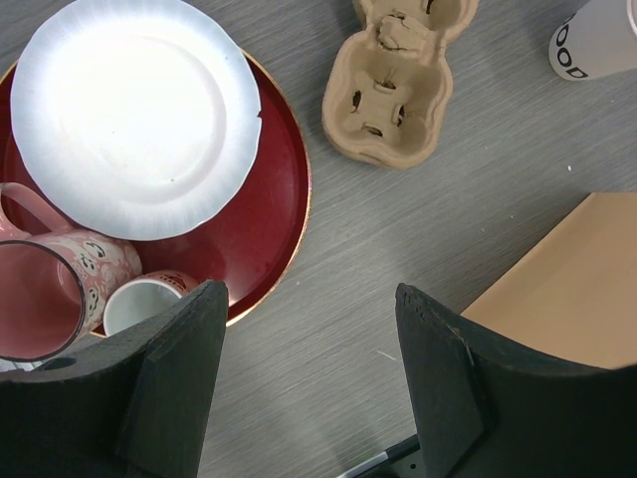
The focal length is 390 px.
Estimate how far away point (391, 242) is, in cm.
40.9
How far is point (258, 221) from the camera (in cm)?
38.7
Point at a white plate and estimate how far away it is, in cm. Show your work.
Location: (135, 105)
Opposite edges: (12, 119), (260, 119)
Apparent size = 260 - 12 = 248 px
Real size ~ 20.7 cm
Depth = focal length * real size / apparent size = 390 * 20.7 / 248 = 32.6 cm
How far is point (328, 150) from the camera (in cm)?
39.2
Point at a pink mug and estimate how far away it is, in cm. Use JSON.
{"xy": [50, 269], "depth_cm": 32.5}
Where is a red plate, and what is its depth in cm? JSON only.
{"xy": [246, 246], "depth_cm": 39.0}
